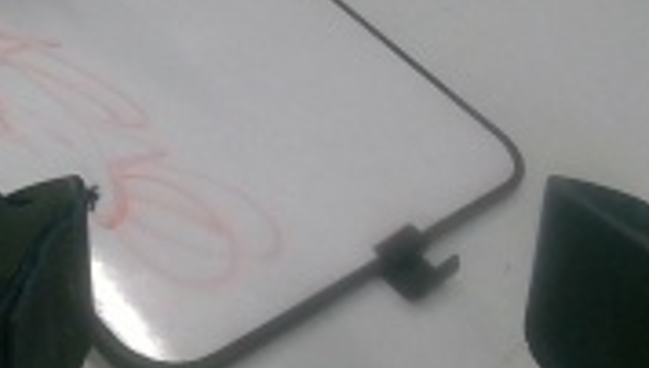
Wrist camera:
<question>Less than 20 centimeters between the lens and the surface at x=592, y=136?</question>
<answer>Nope</answer>
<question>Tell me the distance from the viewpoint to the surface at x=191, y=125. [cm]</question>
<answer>23.2 centimeters</answer>
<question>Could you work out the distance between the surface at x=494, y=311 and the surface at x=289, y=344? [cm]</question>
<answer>6.3 centimeters</answer>
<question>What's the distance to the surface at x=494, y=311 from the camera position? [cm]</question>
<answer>22.4 centimeters</answer>
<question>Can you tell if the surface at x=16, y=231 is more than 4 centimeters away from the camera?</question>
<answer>Yep</answer>
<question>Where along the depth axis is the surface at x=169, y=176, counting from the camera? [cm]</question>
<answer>21.5 centimeters</answer>
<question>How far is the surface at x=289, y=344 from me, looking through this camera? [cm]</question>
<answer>19.3 centimeters</answer>
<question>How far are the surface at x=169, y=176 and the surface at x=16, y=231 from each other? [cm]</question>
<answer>13.3 centimeters</answer>
